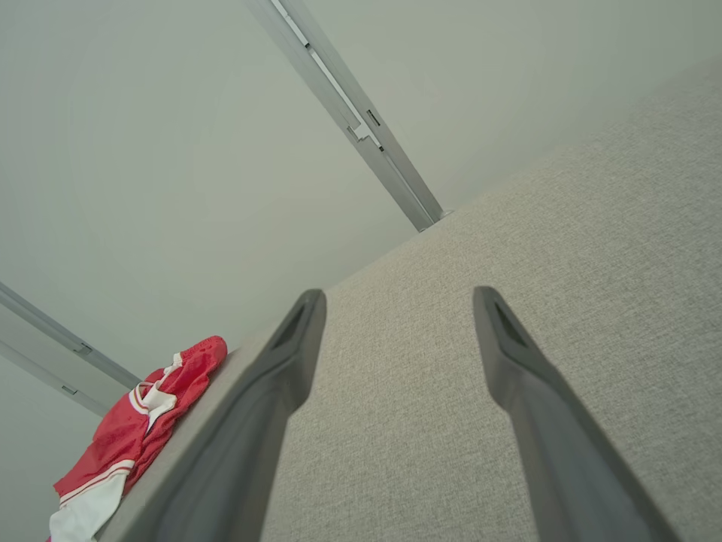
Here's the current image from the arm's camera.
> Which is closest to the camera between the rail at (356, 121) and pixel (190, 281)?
The rail at (356, 121)
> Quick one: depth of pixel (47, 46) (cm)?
Roughly 59.3 cm
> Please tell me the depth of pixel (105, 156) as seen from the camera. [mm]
Roughly 703 mm
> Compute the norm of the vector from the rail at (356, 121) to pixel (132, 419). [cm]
Roughly 57.7 cm
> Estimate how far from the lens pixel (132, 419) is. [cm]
Roughly 53.6 cm
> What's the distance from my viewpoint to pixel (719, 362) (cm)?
Roughly 16.8 cm
